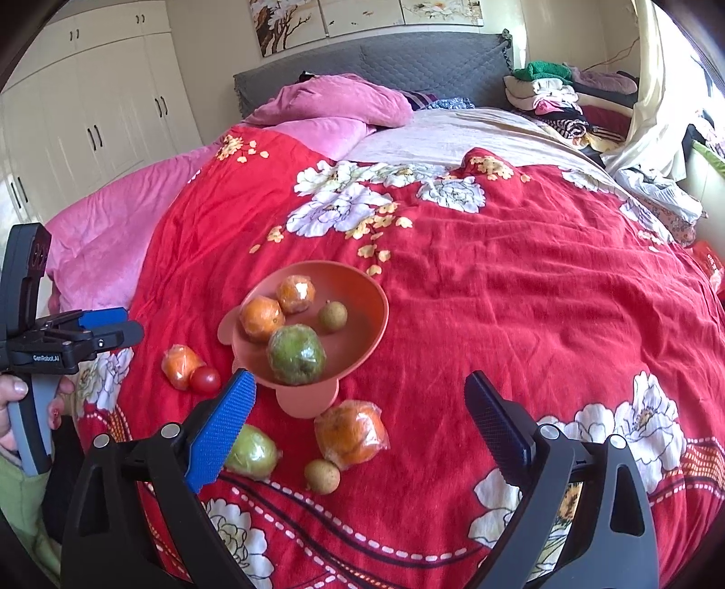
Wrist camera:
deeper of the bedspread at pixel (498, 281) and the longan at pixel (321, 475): The bedspread.
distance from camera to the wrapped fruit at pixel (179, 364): 213 mm.
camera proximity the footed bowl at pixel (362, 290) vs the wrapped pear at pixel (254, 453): The wrapped pear.
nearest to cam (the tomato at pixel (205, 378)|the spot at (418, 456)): The spot at (418, 456).
